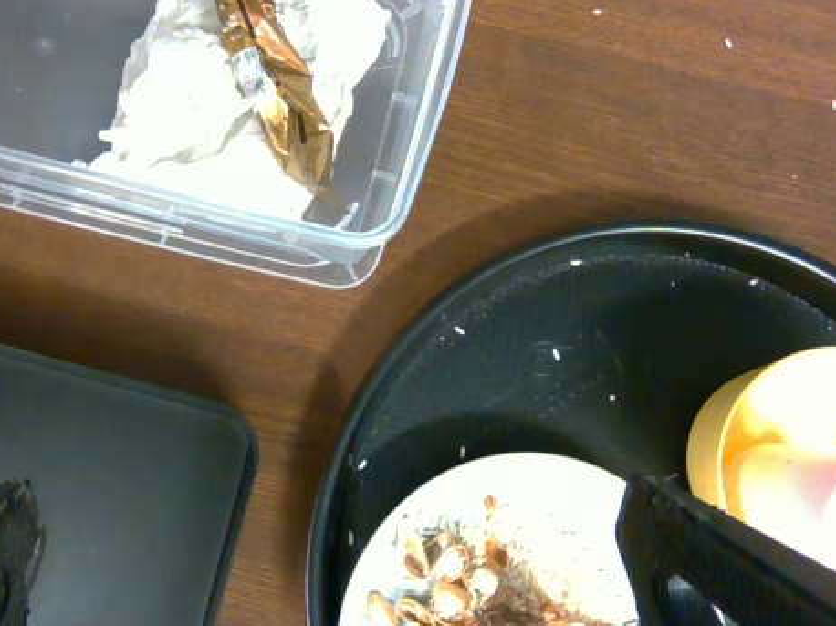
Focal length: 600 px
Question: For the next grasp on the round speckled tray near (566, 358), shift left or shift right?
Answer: right

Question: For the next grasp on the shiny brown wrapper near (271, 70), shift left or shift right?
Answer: left

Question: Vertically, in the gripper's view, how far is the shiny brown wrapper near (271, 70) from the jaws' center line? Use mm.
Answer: up by 45 mm

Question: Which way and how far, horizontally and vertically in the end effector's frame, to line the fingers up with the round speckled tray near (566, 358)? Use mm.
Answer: right by 125 mm and down by 97 mm

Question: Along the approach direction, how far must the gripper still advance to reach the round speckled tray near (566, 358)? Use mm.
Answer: 202 mm

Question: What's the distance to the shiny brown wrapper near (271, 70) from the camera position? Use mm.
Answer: 297 mm

